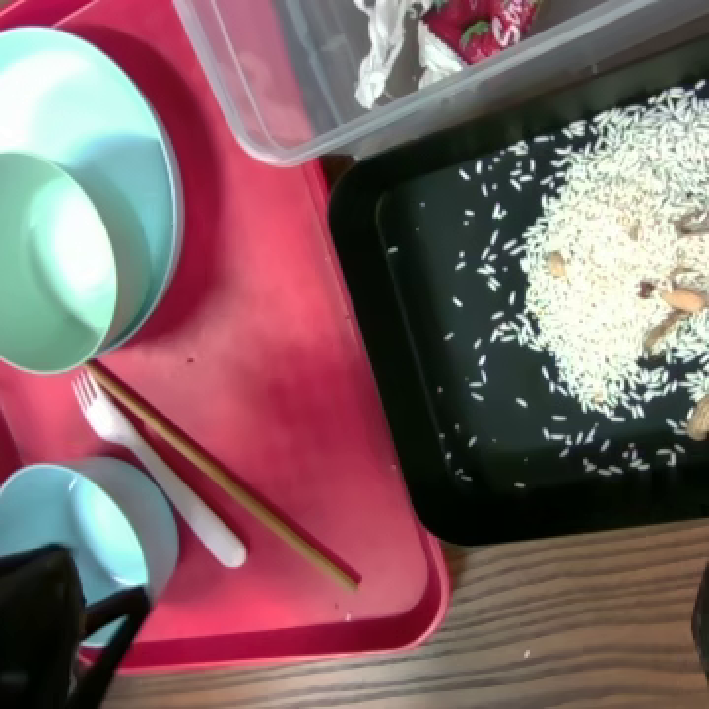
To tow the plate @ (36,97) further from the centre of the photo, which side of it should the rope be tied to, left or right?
left
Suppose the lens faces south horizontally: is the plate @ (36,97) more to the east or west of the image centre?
east
